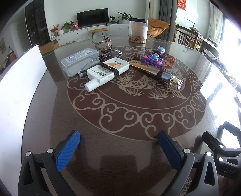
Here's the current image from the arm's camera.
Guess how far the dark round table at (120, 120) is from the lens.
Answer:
13.0 cm.
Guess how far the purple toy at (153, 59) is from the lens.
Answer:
20.2 cm.
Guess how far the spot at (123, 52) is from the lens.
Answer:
26.7 cm.
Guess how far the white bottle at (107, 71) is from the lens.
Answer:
17.3 cm.
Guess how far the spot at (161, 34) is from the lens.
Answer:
182.6 cm.
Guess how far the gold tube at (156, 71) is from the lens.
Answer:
17.8 cm.
